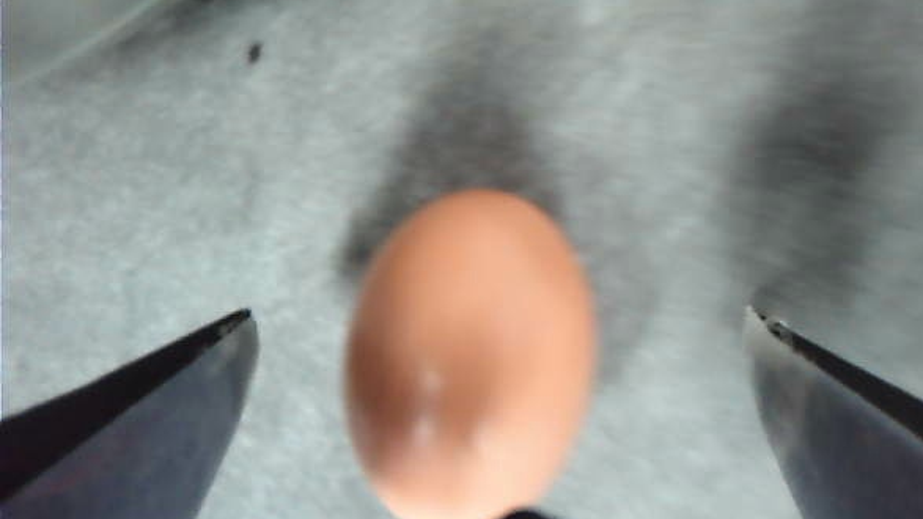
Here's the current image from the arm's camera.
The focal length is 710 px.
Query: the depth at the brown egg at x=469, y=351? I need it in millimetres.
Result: Approximately 111 mm
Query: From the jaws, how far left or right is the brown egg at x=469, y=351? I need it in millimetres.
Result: Left by 7 mm
